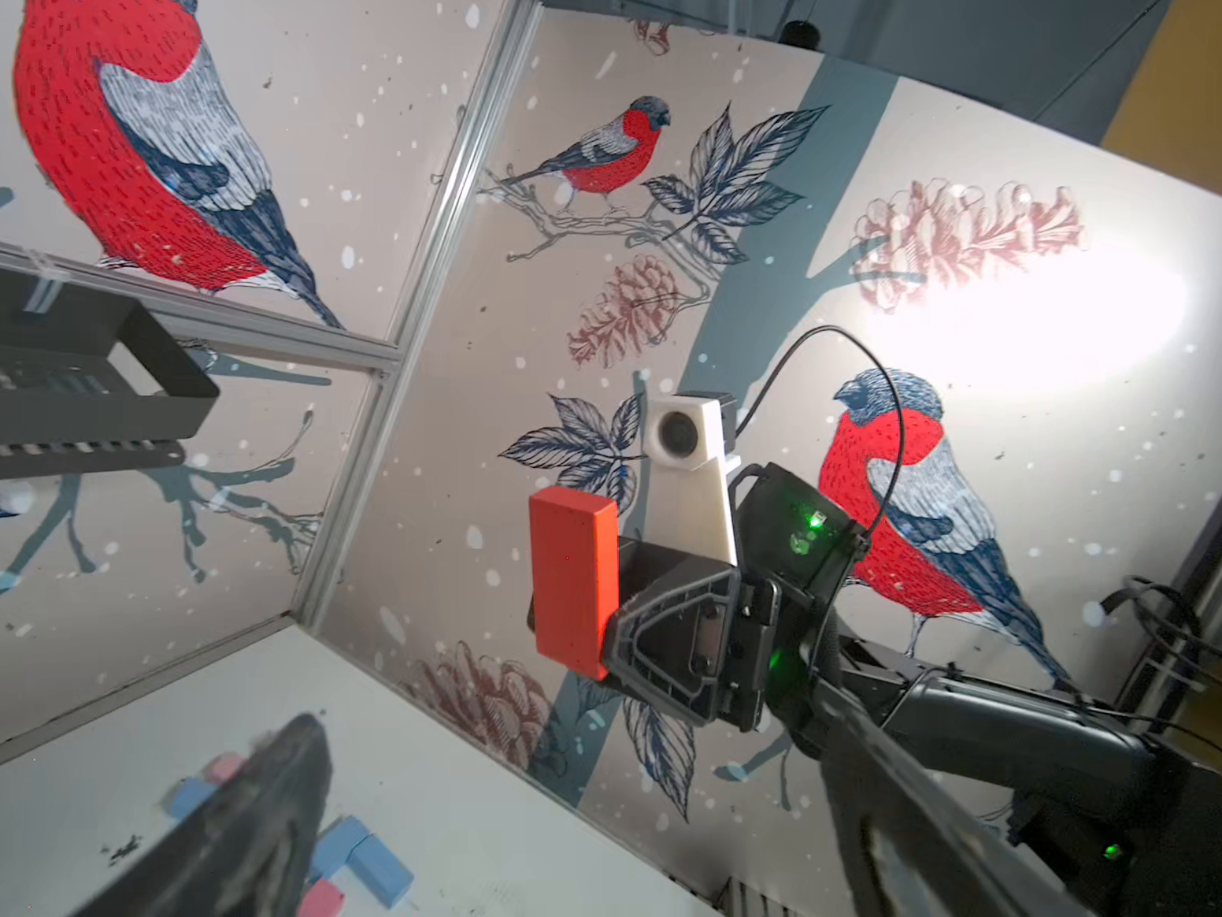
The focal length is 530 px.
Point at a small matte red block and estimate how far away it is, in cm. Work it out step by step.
Pixel: (573, 521)
Edge pixels: (533, 583), (617, 582)
Span in the image = √((617 − 533)² + (583 − 582)²) = 84 px
Real span ≈ 3.1 cm
Distance from the camera = focal length × real span ÷ span in the image = 530 × 3.1 ÷ 84 = 19.6 cm
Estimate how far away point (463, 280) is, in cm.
79.5
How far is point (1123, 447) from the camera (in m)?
0.589
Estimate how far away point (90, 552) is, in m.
0.529
